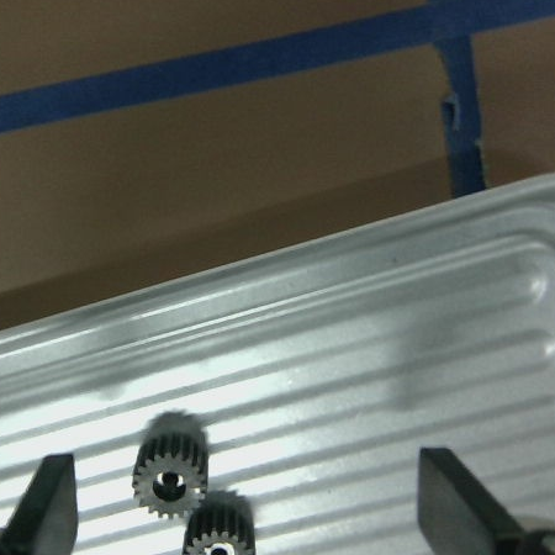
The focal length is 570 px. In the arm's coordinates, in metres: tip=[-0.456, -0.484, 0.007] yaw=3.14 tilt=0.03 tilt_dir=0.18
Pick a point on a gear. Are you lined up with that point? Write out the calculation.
Gear: pixel (218, 527)
Going straight down, the gripper lands at: (241, 447)
Error right in the image ≈ -0.008 m
Error up in the image ≈ -0.021 m
Image right, in the arm's axes = (cos(yaw), sin(yaw)) = (cos(3.14), sin(3.14)) = (-1.000, 0.002)
Image up, in the arm's axes = (-sin(yaw), cos(yaw)) = (-0.002, -1.000)
Move = error right × image right + error up × image up = -0.008 × (-1.000, 0.002) + (-0.021) × (-0.002, -1.000) = (0.008, 0.021) m
New position = tip + move = (-0.456, -0.484) + (0.008, 0.021) = (-0.448, -0.463) m
Distance to move = √(0.008² + 0.021²) = 0.022 m
Lined up (within 0.02 m)? 0.022 ≥ 0.02, so no
